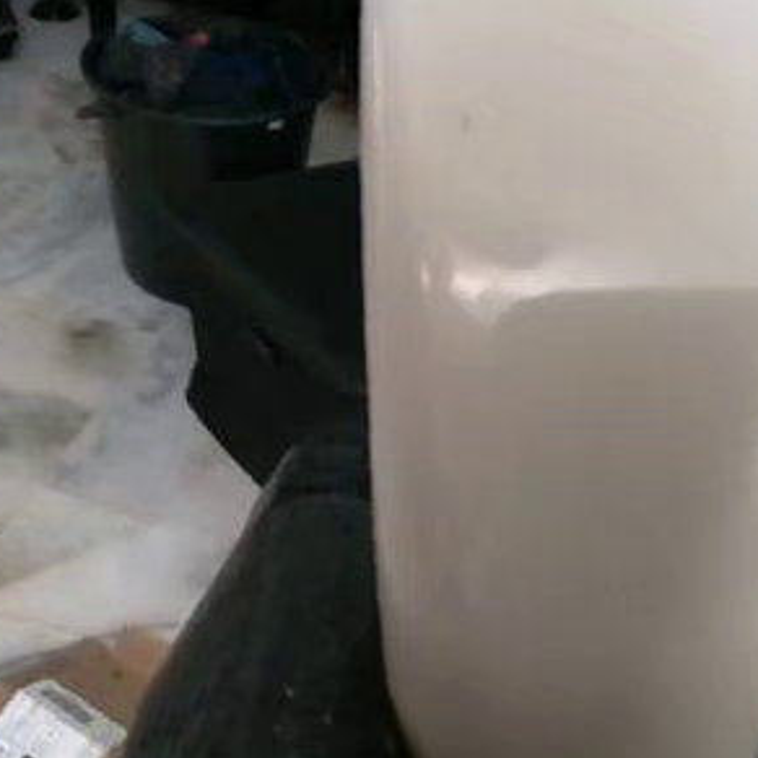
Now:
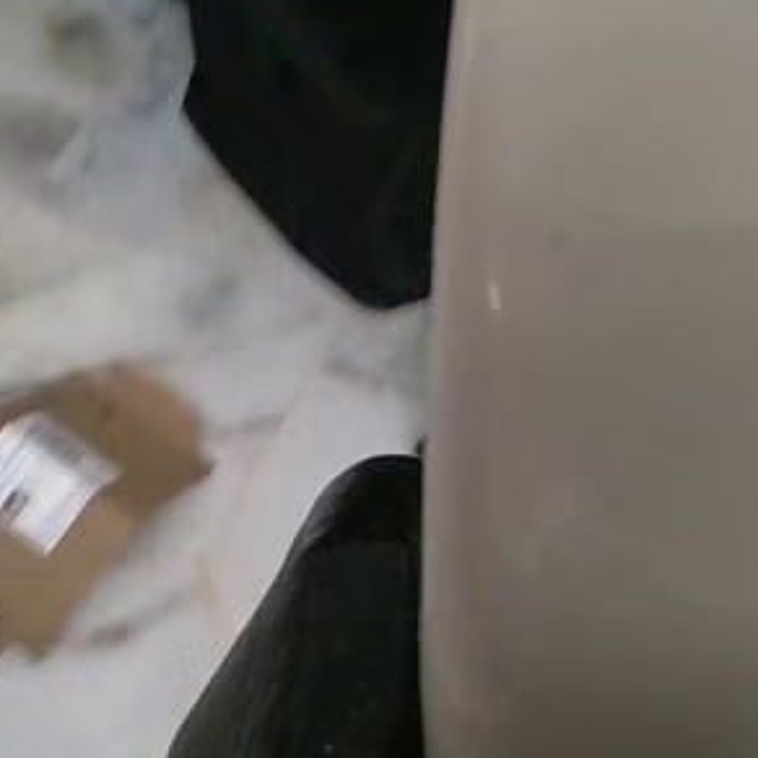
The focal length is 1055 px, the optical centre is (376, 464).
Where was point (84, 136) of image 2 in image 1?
[95, 424]
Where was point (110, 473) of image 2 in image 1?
[118, 734]
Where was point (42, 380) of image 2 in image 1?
[55, 647]
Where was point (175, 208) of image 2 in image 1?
[180, 484]
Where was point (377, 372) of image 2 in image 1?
hidden
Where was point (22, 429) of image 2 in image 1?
[33, 694]
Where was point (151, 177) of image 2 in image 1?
[158, 458]
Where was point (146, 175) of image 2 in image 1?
[153, 456]
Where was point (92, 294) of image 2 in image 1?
[102, 566]
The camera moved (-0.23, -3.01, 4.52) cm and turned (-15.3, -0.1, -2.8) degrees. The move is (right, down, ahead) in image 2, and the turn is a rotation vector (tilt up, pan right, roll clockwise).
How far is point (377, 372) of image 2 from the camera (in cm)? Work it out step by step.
Same point in image 1: hidden, so can't triangulate
Depth by eye ≈ 92.6 cm
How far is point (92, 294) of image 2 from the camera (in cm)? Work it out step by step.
Same point in image 1: (102, 566)
Lens distortion: small
With the camera's turn undone = (102, 566) rotated by (15.3, 0.1, 2.8) degrees = (103, 269)
Shift in y = 269 - 294 = -25 px
Pixels from centre = 269 - 464 = -195 px
Depth = (focal length · move down - pixels from centre · move ahead) / shift = (1055 · (-3.01) - (-195) · 4.52) / (-25) = (-3175.55 - (-881.4)) / (-25) = -2294.15 / (-25) = 91.8 cm
